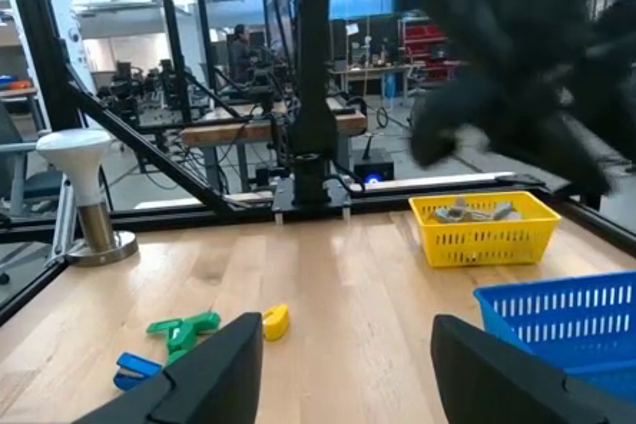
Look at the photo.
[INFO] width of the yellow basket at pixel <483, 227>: 15.5 cm
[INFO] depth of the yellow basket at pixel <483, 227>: 53.1 cm
